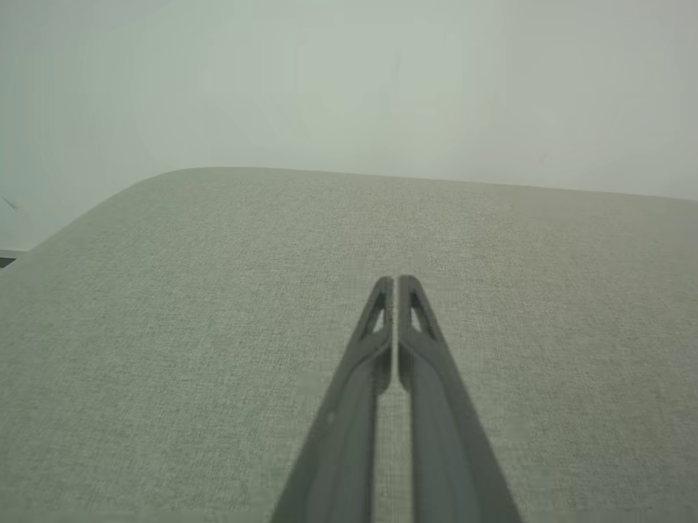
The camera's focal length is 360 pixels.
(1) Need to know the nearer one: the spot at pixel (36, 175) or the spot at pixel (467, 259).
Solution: The spot at pixel (467, 259)
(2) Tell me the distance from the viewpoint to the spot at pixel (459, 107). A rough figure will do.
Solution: 578 mm
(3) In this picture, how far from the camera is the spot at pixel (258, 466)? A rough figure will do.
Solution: 172 mm
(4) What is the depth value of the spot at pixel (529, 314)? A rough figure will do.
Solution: 237 mm
